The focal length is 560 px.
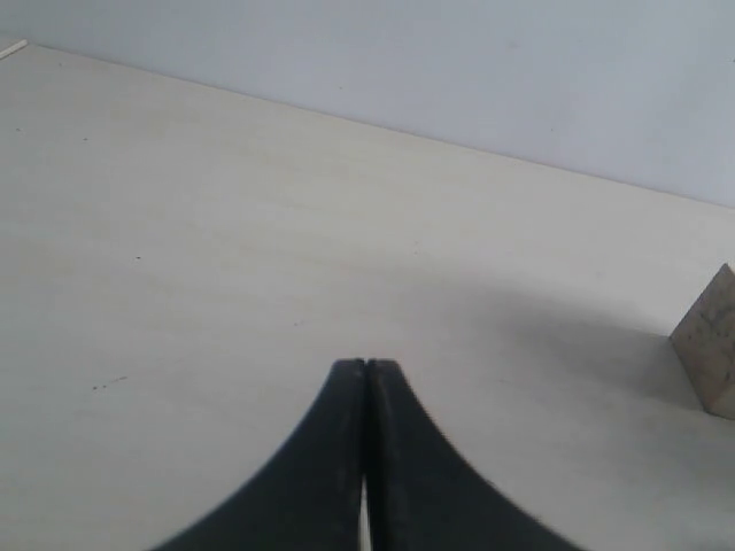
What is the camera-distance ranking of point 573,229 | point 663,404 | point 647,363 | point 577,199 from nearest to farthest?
point 663,404, point 647,363, point 573,229, point 577,199

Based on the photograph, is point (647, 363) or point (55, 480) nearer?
point (55, 480)

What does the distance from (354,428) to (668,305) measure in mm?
500

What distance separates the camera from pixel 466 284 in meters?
0.47

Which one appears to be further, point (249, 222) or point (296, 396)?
point (249, 222)

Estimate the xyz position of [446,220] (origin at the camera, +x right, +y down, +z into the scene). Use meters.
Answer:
(0.078, -0.028, 0.542)

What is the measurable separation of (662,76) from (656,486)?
1.514ft

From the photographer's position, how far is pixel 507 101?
65.7cm

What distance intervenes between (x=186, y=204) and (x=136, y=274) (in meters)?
0.10

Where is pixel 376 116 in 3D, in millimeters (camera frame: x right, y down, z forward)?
(13, -161, 681)

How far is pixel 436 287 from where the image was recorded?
1.489 feet

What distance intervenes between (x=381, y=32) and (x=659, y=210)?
1.256ft

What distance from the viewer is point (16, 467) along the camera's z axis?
0.27m

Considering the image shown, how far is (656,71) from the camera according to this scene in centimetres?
62.3

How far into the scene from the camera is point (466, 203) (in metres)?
0.58

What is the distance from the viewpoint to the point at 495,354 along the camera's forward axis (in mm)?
405

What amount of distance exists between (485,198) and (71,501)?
46.0 cm

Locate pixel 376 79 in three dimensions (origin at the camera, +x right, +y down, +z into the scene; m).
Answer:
(0.013, -0.196, 0.652)

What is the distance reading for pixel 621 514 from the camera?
1.056ft

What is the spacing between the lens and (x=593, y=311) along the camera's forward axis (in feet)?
1.56

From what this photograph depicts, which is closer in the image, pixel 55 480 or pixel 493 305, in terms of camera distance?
pixel 55 480

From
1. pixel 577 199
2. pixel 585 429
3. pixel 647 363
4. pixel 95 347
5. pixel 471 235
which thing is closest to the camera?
pixel 95 347

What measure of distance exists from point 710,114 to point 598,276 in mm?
281
